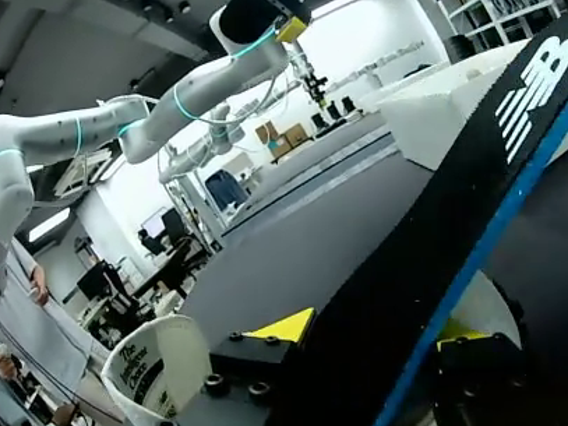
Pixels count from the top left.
**Can you measure the spot at [567, 143] to the spot at [175, 39]? [m]**
Approx. 4.31 metres

**Camera-to-spot at [436, 0] range? [m]**
Approx. 3.36 metres

**The spot at [404, 66] is how far from the camera? [m]**
Approx. 3.62 metres

